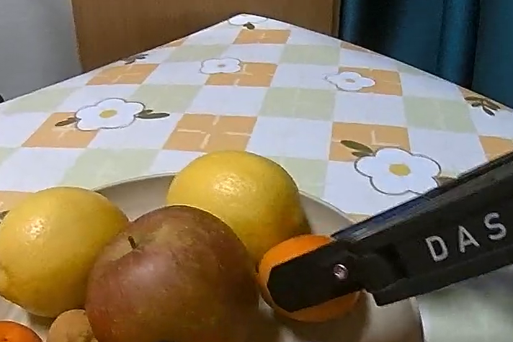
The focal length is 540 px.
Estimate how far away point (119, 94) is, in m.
0.435
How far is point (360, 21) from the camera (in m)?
0.626
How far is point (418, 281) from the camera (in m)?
0.138
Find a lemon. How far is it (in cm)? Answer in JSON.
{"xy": [49, 243], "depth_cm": 20.9}
